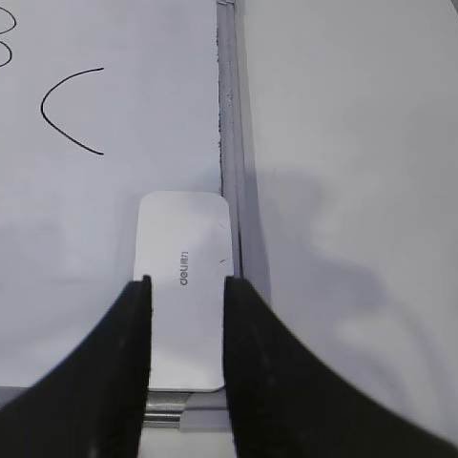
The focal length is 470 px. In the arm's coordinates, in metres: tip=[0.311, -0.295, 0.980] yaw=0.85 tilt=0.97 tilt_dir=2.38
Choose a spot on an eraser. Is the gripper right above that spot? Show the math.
Eraser: pixel (180, 272)
Going straight down, the gripper lands at: (163, 413)
Gap right in the image ≈ 0.008 m
Gap up in the image ≈ 0.075 m
Image right, in the arm's axes = (cos(yaw), sin(yaw)) = (cos(0.85), sin(0.85)) = (0.660, 0.751)
Image up, in the arm's axes = (-sin(yaw), cos(yaw)) = (-0.751, 0.660)
Move = gap right · image right + gap up · image up = 0.008 · (0.660, 0.751) + 0.075 · (-0.751, 0.660) = (-0.051, 0.056) m
Goal = tip + move = (0.311, -0.295) + (-0.051, 0.056) = (0.260, -0.239) m
Length of the move = √((-0.051)² + 0.056²) = 0.076 m
Lined up (within 0.02 m)? 0.076 ≥ 0.02, so no
